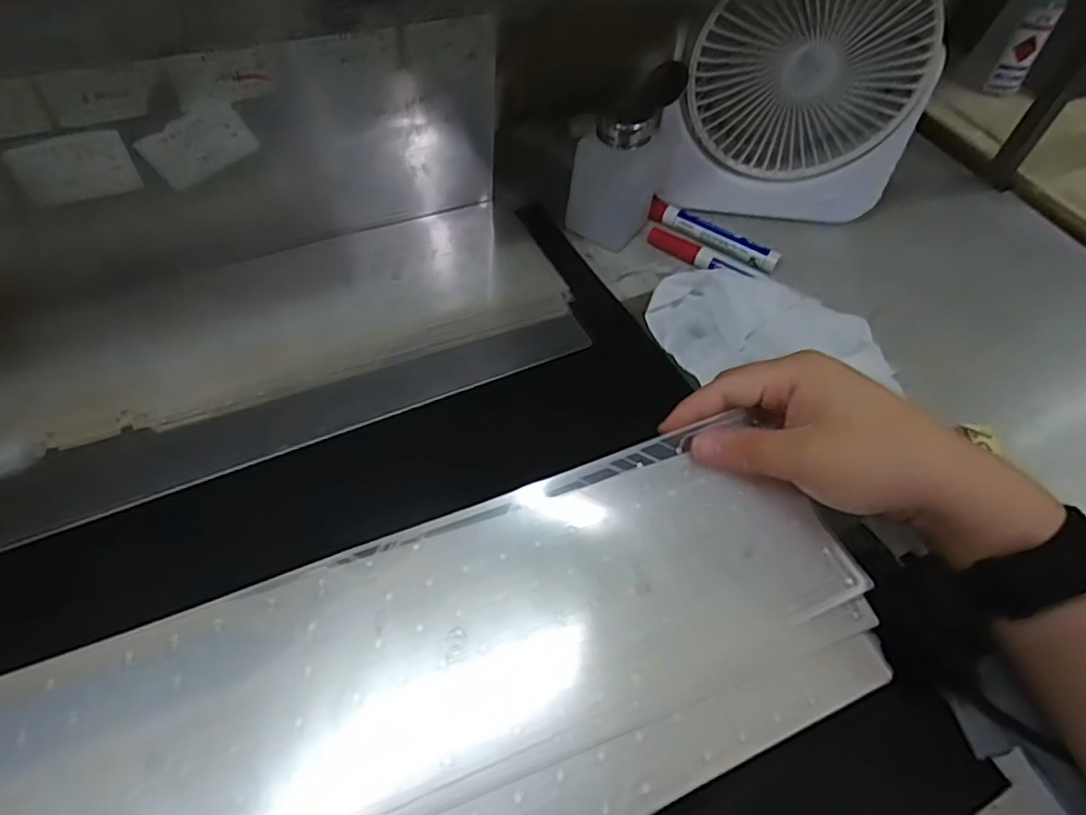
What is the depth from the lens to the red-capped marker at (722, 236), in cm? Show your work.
Edge pixels: (650, 207), (777, 265)
True size parallel to the image plane ≈ 11.1 cm
Apparent size = √((777 - 650)² + (265 - 207)²) = 140 px
Focal length ≈ 650 px
Depth = focal length × true size / apparent size = 650 × 11.1 / 140 = 51.5 cm
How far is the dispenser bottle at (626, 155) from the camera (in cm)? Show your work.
Edge pixels: (661, 63), (613, 251)
True size parallel to the image plane ≈ 14.4 cm
Apparent size = √((661 - 613)² + (251 - 63)²) = 194 px
Depth = focal length × true size / apparent size = 650 × 14.4 / 194 = 48.2 cm
